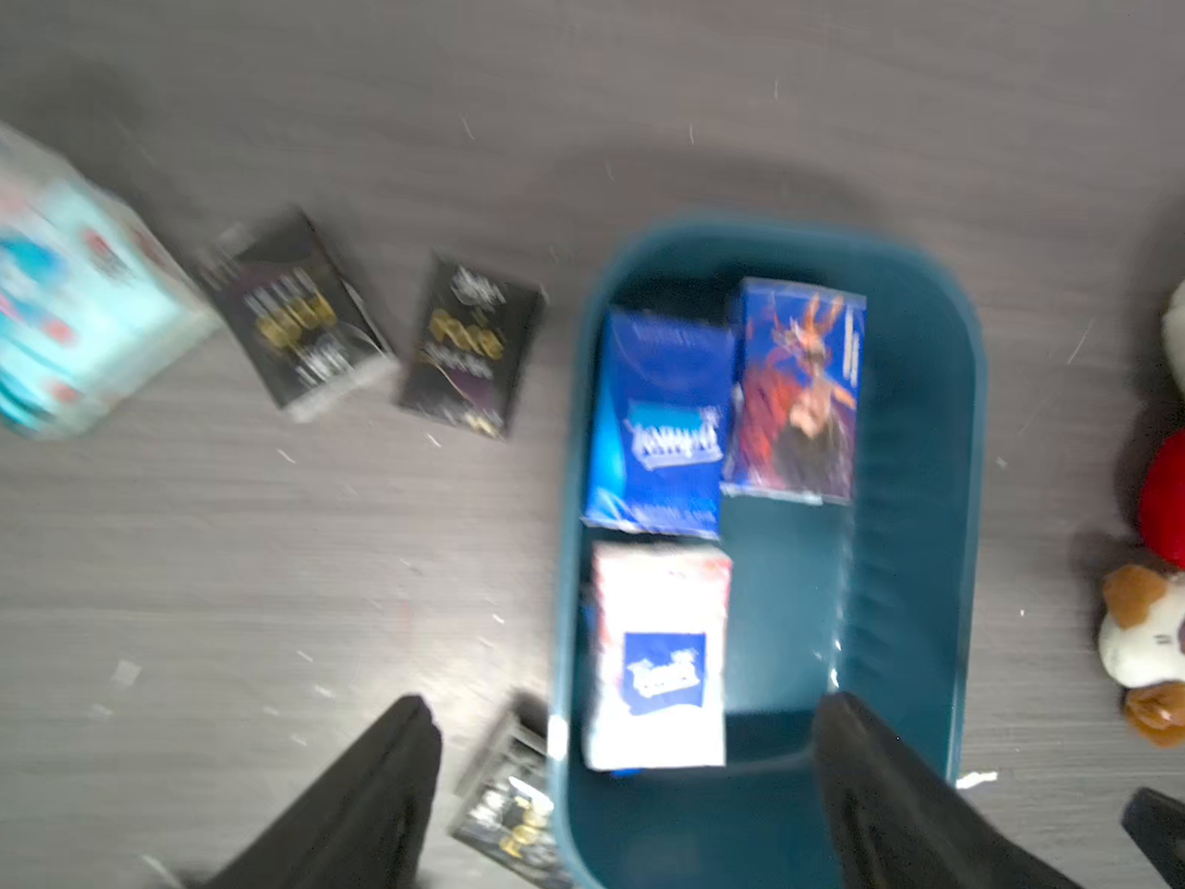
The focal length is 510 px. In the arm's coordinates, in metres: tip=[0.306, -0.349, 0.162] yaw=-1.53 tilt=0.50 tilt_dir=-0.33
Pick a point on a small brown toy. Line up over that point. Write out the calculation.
Small brown toy: pixel (1176, 636)
Going straight down, the gripper lands at: (568, 591)
Offset right in the image: about 0.323 m
Offset up in the image: about -0.050 m
Image right, in the arm's axes = (cos(yaw), sin(yaw)) = (cos(-1.53), sin(-1.53)) = (0.041, -0.999)
Image up, in the arm's axes = (-sin(yaw), cos(yaw)) = (0.999, 0.041)
Move = offset right * image right + offset up * image up = 0.323 * (0.041, -0.999) + (-0.050) * (0.999, 0.041) = (-0.037, -0.325) m
Target = tip + move = (0.306, -0.349) + (-0.037, -0.325) = (0.269, -0.674) m
Distance to move = sqrt((-0.037)^2 + (-0.325)^2) = 0.327 m
Lined up before the move (within 0.02 m)? 0.327 >= 0.02, so no
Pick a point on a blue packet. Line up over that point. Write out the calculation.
Blue packet: pixel (666, 364)
Going straight down, the gripper lands at: (568, 591)
Offset right in the image: about 0.036 m
Offset up in the image: about 0.075 m
Image right, in the arm's axes = (cos(yaw), sin(yaw)) = (cos(-1.53), sin(-1.53)) = (0.041, -0.999)
Image up, in the arm's axes = (-sin(yaw), cos(yaw)) = (0.999, 0.041)
Move = offset right * image right + offset up * image up = 0.036 * (0.041, -0.999) + 0.075 * (0.999, 0.041) = (0.076, -0.033) m
Target = tip + move = (0.306, -0.349) + (0.076, -0.033) = (0.382, -0.382) m
Distance to move = sqrt(0.076^2 + (-0.033)^2) = 0.083 m
Lined up before the move (within 0.02 m)? 0.083 >= 0.02, so no
